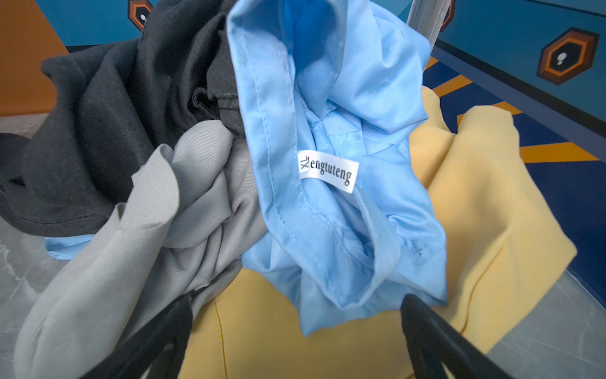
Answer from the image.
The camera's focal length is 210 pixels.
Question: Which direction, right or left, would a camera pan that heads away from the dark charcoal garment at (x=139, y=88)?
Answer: right

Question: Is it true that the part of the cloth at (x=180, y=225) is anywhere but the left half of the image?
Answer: no

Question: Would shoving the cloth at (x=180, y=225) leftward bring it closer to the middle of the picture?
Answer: no

